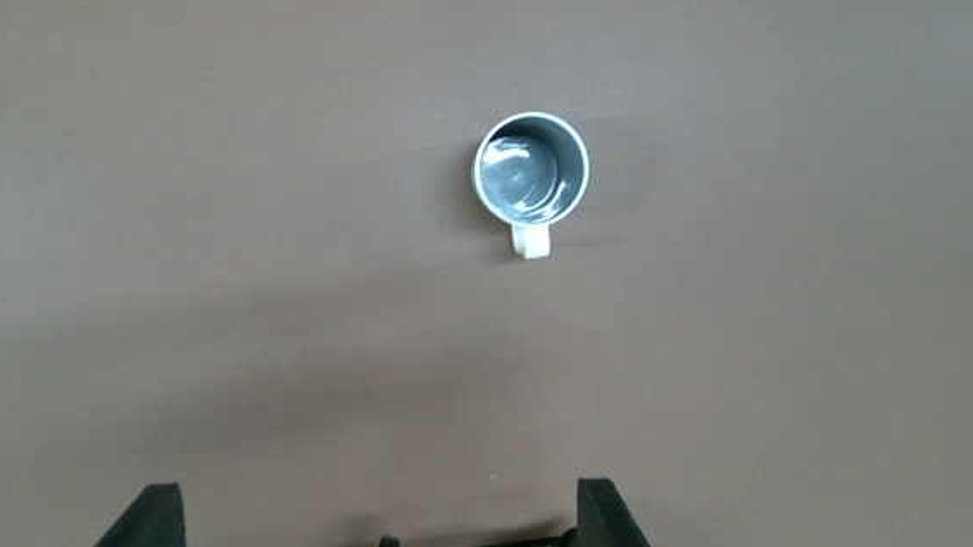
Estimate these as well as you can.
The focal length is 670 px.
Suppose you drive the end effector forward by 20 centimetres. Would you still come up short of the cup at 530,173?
Yes
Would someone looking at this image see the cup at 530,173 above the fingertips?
Yes
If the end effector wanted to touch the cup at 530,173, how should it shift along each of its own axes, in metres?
right by 0.104, up by 0.077, forward by 0.413
